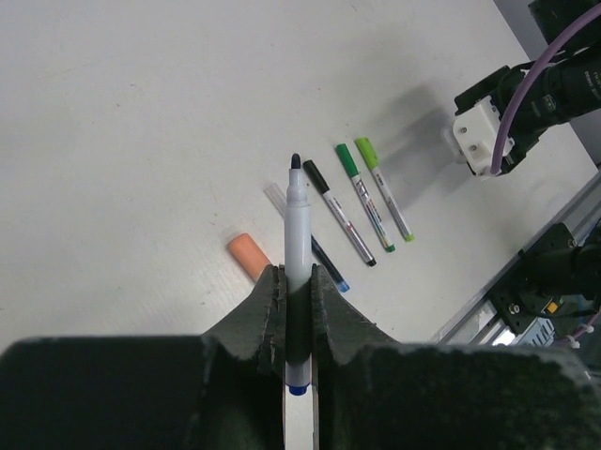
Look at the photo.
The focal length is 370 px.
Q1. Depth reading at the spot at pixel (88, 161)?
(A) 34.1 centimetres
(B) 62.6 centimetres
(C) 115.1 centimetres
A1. (A) 34.1 centimetres

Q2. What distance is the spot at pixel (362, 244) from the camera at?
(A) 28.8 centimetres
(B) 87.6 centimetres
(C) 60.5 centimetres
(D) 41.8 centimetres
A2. (D) 41.8 centimetres

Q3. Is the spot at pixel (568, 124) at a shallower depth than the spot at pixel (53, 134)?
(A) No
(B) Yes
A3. (A) No

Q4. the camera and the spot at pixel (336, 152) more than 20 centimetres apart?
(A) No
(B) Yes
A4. (B) Yes

